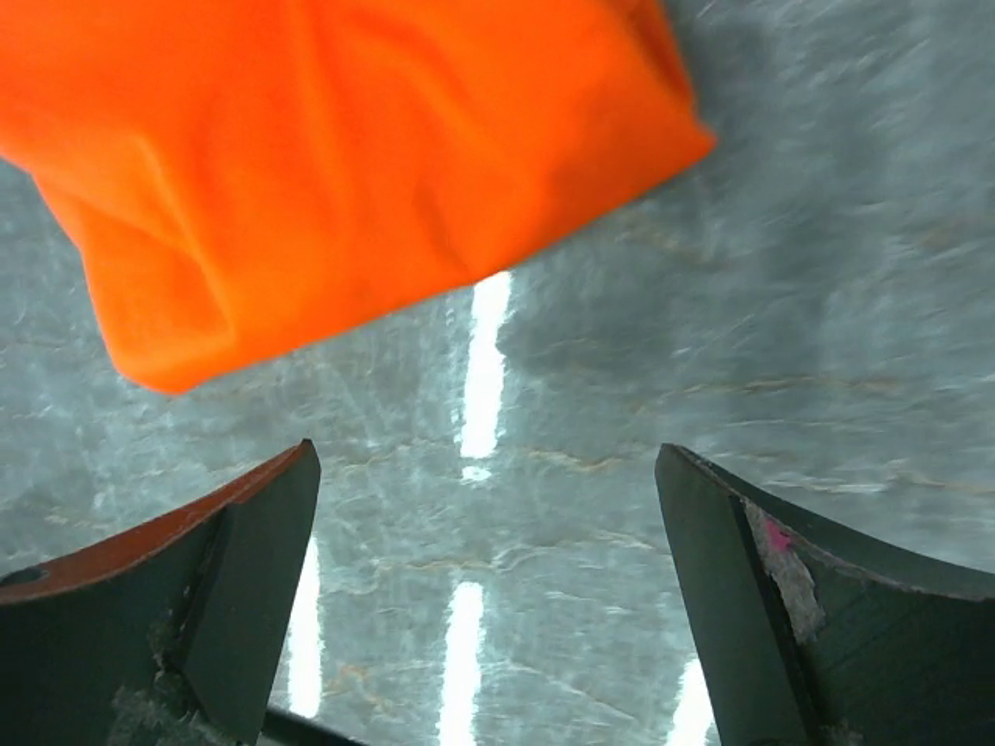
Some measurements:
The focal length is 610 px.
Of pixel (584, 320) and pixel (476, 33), pixel (476, 33) is higher.
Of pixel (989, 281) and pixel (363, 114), pixel (989, 281) is lower.
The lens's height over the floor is 18.9 centimetres.
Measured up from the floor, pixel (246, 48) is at 3.5 centimetres.
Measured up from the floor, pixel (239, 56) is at 3.5 centimetres.
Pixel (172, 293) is 3.5 centimetres above the floor.
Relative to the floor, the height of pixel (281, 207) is 3.5 centimetres.
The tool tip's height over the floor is 6.0 centimetres.
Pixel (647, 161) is 2.0 centimetres above the floor.
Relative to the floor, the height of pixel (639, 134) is 2.6 centimetres.
